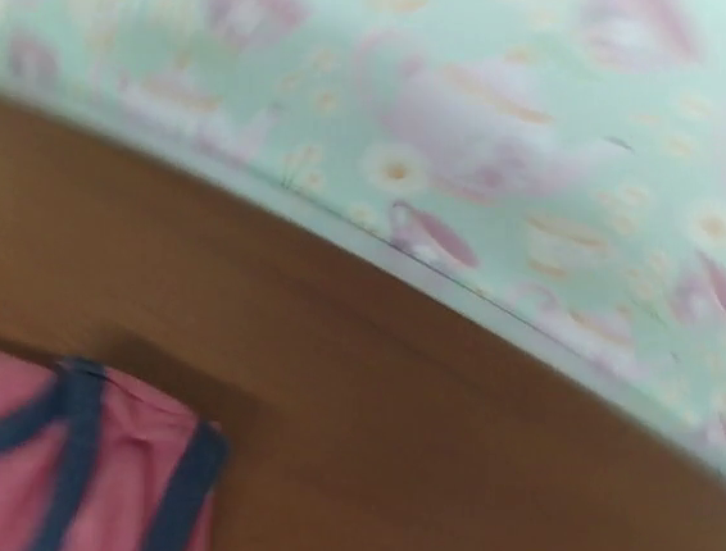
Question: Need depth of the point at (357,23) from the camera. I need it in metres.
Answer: 0.245 metres

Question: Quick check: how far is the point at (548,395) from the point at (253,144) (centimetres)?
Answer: 24.3 centimetres

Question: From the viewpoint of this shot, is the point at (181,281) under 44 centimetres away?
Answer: yes

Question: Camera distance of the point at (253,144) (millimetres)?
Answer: 322 millimetres

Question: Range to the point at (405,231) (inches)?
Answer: 13.4 inches

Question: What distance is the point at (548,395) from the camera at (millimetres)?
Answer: 326 millimetres

